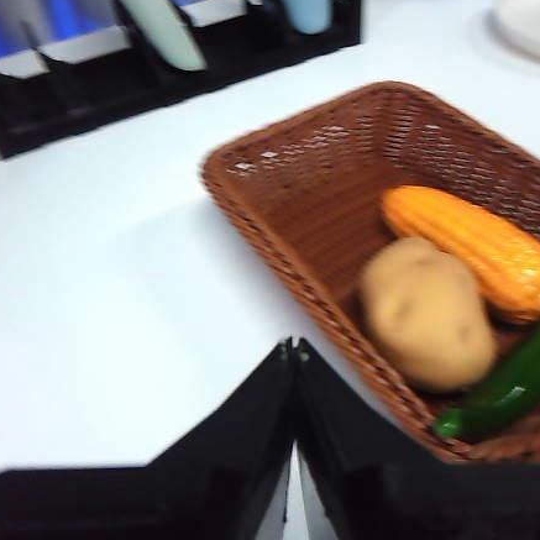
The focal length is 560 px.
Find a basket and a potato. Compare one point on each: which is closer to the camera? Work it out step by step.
Basket: at (299, 184), depth ≈ 45.2 cm
Potato: at (428, 324), depth ≈ 28.5 cm
Comparison: 28.5 < 45.2
Closer to the camera: potato
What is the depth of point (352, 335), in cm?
29.0
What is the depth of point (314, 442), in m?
0.093
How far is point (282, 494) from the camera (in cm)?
11.1
